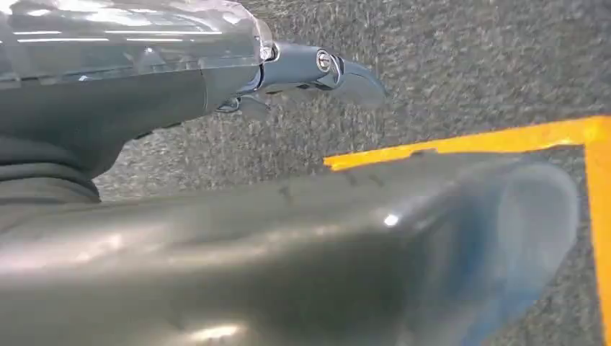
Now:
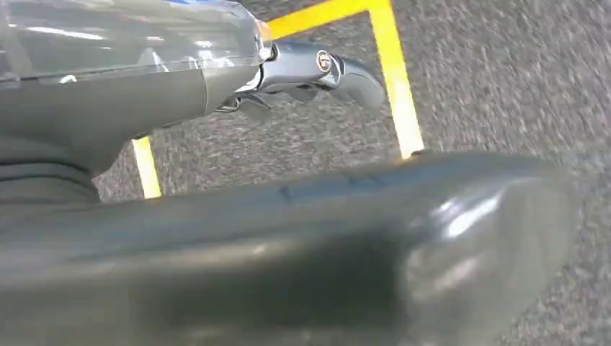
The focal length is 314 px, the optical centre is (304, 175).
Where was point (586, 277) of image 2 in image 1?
out of view
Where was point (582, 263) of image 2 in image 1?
out of view
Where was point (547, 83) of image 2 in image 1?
out of view
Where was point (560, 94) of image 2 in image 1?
out of view
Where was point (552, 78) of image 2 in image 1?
out of view
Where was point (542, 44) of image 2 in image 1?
out of view
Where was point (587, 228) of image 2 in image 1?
out of view
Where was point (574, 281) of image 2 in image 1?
out of view
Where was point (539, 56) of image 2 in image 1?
out of view
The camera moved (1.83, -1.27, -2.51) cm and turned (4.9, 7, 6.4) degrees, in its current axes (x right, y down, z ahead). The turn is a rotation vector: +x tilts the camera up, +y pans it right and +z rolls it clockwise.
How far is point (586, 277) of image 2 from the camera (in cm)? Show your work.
In image 1: out of view, so can't triangulate
Depth ≈ 43.0 cm
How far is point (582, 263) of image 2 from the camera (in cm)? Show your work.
In image 1: out of view, so can't triangulate
Depth ≈ 43.1 cm
